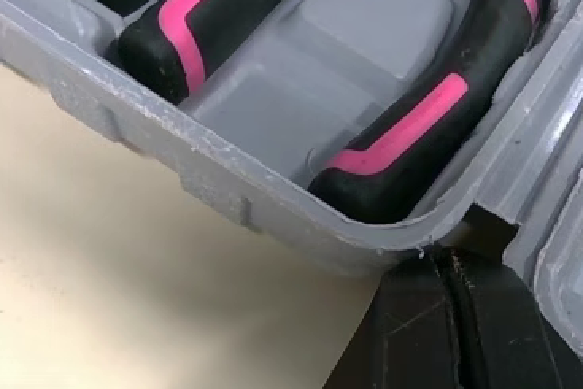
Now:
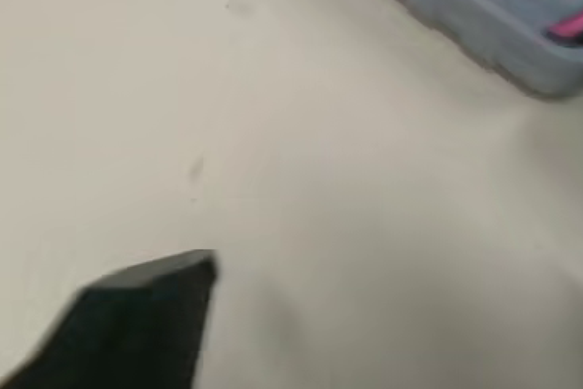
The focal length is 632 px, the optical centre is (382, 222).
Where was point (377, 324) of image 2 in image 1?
out of view
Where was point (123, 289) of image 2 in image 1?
on the gripper
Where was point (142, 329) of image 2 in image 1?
on the gripper
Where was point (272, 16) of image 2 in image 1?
out of view
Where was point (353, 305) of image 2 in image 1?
out of view
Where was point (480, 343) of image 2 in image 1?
out of view
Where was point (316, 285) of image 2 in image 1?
out of view
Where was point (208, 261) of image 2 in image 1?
on the gripper
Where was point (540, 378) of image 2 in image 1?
out of view
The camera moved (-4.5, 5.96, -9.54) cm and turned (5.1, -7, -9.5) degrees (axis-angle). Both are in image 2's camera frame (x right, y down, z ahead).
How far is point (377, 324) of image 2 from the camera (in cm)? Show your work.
Match in image 1: out of view, so can't triangulate
Depth by eye ≈ 15.0 cm
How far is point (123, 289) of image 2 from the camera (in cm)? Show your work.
Match in image 1: it moves with the camera, so can't triangulate
Depth by eye ≈ 7.6 cm
